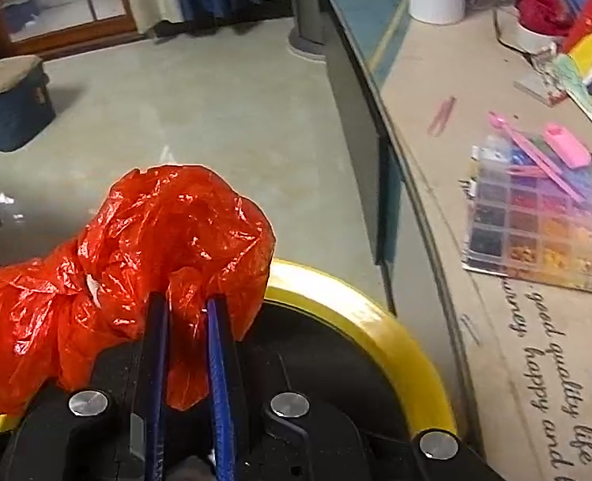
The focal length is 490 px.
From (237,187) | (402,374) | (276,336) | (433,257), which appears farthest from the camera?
(237,187)

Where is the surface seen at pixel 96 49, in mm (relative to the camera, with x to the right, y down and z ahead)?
(-891, -876, 1962)

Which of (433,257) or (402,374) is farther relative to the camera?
(433,257)

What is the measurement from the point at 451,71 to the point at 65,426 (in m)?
0.66

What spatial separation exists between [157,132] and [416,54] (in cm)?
94.0

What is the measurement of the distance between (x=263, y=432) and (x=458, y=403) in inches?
12.07

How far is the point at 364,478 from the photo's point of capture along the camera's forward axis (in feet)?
0.21

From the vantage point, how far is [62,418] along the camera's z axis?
0.234 feet

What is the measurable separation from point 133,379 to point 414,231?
1.494 feet

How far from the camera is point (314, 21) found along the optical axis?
156.7 centimetres

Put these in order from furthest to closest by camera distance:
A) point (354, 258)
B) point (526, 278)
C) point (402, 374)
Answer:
point (354, 258)
point (526, 278)
point (402, 374)

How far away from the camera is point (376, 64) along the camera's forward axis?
65.7 centimetres

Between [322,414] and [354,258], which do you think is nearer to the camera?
[322,414]

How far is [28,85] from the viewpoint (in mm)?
1360

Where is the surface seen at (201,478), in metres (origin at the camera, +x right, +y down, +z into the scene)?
(-0.079, 0.228, 0.417)

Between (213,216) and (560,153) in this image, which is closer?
(213,216)

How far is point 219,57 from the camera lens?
1.72 metres

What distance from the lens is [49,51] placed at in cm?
198.4

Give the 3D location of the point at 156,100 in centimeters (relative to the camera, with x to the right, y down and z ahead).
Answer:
(-46.3, -47.3, 153.6)

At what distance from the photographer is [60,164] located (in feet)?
4.35

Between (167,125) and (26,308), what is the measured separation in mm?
1387

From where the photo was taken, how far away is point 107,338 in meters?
0.12

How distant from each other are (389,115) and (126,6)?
75.46 inches
